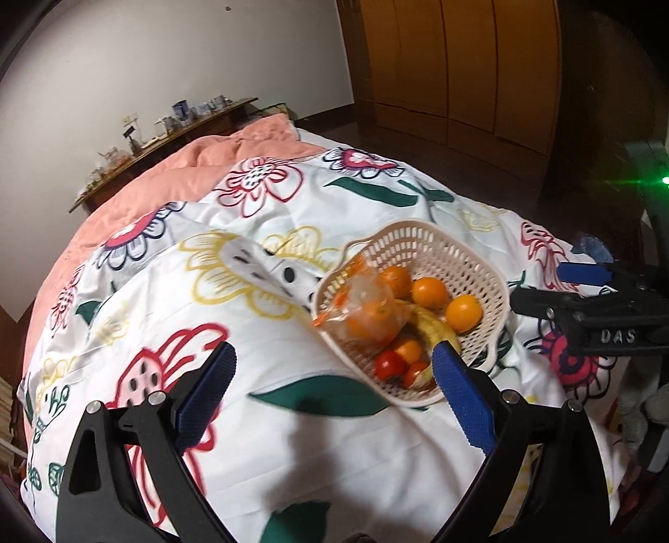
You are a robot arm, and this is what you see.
> What distance separates the spot at <504, 85> from the pink quilt at <176, 176>?
169.9 cm
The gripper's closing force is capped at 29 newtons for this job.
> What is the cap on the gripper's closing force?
29 newtons
> depth of the white bedspread at <293, 439>
12.0 cm
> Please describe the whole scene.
A gripper with two dark arms and blue pads reaches over a bed with a white cover printed with large flowers and leaves. A pale container of fruit sits on the bed. Behind it are a plain wall, a ledge holding small items and brown wooden panels.
> In this picture, how far from the camera is the cream perforated basket at <418, 228>?
27.5 cm
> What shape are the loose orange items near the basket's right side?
They are round, like small balls.
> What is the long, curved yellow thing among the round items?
It is a banana.
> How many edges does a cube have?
A cube has twelve edges.
